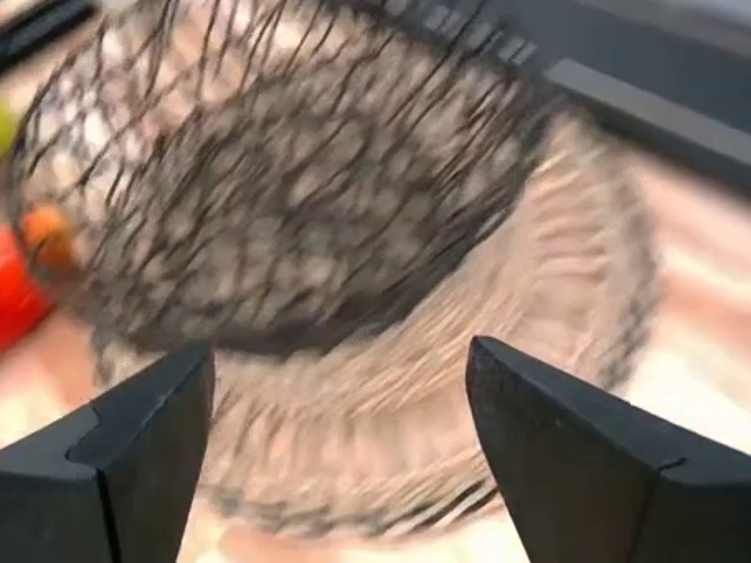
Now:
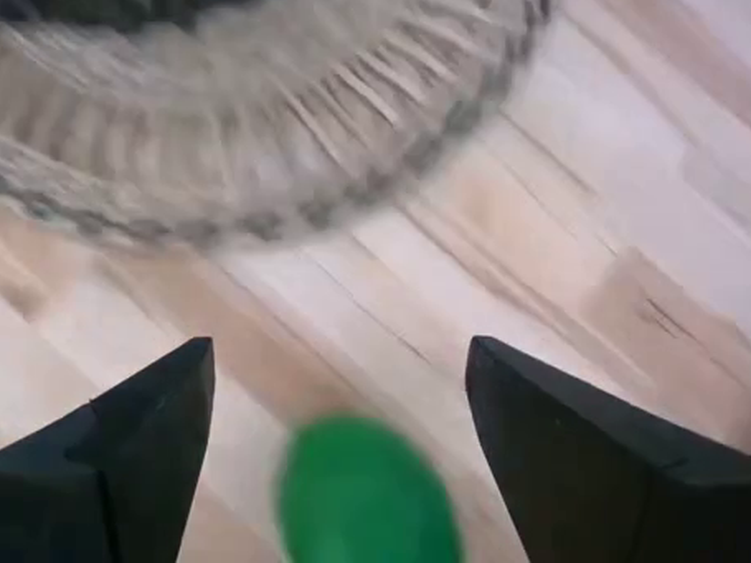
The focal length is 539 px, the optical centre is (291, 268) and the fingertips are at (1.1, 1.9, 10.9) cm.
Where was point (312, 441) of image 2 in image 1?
out of view
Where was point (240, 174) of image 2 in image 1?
[357, 464]
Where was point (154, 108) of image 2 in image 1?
[291, 406]
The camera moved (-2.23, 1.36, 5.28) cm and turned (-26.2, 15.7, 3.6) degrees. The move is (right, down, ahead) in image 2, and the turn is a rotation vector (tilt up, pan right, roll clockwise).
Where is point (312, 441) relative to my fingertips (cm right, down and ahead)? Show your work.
In image 1: out of view, so can't triangulate
Estimated depth ~ 22.1 cm
Right of the camera = (x - centre x) * depth / focal length = (312 - 291) * 22.1 / 539 = 0.9 cm
Down from the camera = (y - centre y) * depth / focal length = (441 - 268) * 22.1 / 539 = 7.1 cm
From the fingertips = (right, down, depth) - fingertips = (0.9, 7.1, 22.1) - (1.1, 1.9, 10.9) = (-0.2, 5.2, 11.2) cm
Is that point where the fingertips would close? no
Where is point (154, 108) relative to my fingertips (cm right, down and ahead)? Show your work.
In image 1: (291, 406)
Lens distortion: small
Corrected for the turn = (291, 406) rotated by (26.2, -15.7, -3.6) degrees = (139, 159)
Parallax in y = 159 - 108 = 51 px
Pixels from centre = 159 - 268 = -109 px
Depth = (focal length * move down - pixels from centre * move ahead) / parallax = (539 * 1.36 - (-109) * 5.28) / 51 = (733.04 - (-575.52)) / 51 = 1308.56 / 51 = 25.7 cm
Right of the camera = (x - centre x) * depth / focal length = (154 - 291) * 25.7 / 539 = -6.5 cm
Down from the camera = (y - centre y) * depth / focal length = (108 - 268) * 25.7 / 539 = -7.6 cm
From the fingertips = (right, down, depth) - fingertips = (-6.5, -7.6, 25.7) - (1.1, 1.9, 10.9) = (-7.6, -9.5, 14.8) cm
Is that point where the fingertips would close? no
